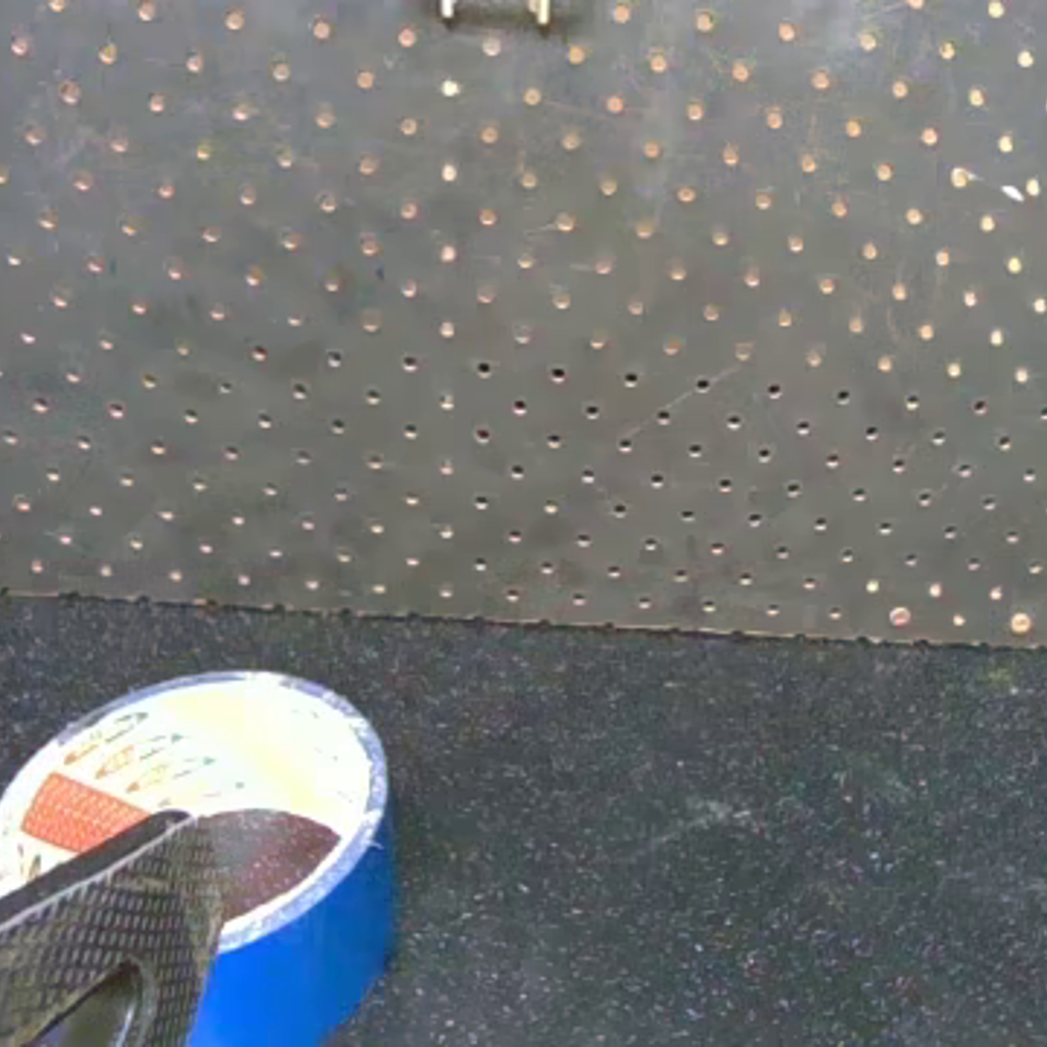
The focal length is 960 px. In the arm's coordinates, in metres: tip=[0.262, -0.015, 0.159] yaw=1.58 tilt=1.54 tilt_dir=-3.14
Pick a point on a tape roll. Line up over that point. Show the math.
Tape roll: pixel (327, 946)
Where the gripper would land: below the picture
Offset right in the picture: about -0.065 m
Offset up in the picture: about 0.068 m
Picture right, in the arm's axes = (cos(yaw), sin(yaw)) = (cos(1.58), sin(1.58)) = (-0.009, 1.000)
Picture up, in the arm's axes = (-sin(yaw), cos(yaw)) = (-1.000, -0.009)
Move = offset right * picture right + offset up * picture up = -0.065 * (-0.009, 1.000) + 0.068 * (-1.000, -0.009) = (-0.067, -0.066) m
Goal = tip + move = (0.262, -0.015) + (-0.067, -0.066) = (0.195, -0.081) m
Length of the move = sqrt((-0.067)^2 + (-0.066)^2) = 0.094 m
Already lined up (within 0.02 m)? 0.094 >= 0.02, so no
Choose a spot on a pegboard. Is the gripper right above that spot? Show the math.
Pegboard: pixel (664, 347)
Where the gripper would land: below the picture
Offset right in the picture: about 0.000 m
Offset up in the picture: about 0.239 m
Picture right, in the arm's axes = (cos(yaw), sin(yaw)) = (cos(1.58), sin(1.58)) = (-0.009, 1.000)
Picture up, in the arm's axes = (-sin(yaw), cos(yaw)) = (-1.000, -0.009)
Move = offset right * picture right + offset up * picture up = 0.000 * (-0.009, 1.000) + 0.239 * (-1.000, -0.009) = (-0.239, -0.002) m
Goal = tip + move = (0.262, -0.015) + (-0.239, -0.002) = (0.023, -0.017) m
Length of the move = sqrt((-0.239)^2 + (-0.002)^2) = 0.239 m
Lined up (within 0.02 m)? 0.239 >= 0.02, so no
